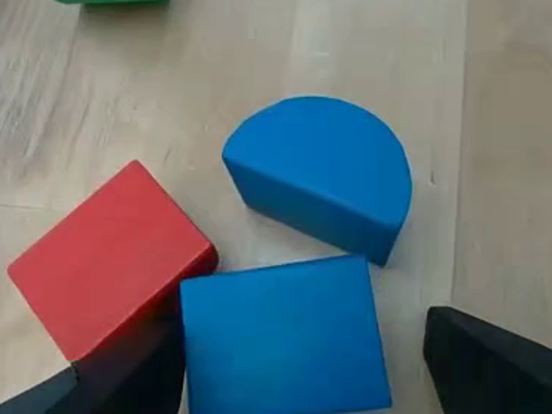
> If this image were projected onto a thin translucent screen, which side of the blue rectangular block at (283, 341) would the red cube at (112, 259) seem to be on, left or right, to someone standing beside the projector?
left
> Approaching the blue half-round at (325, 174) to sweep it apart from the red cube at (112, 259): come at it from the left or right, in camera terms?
left
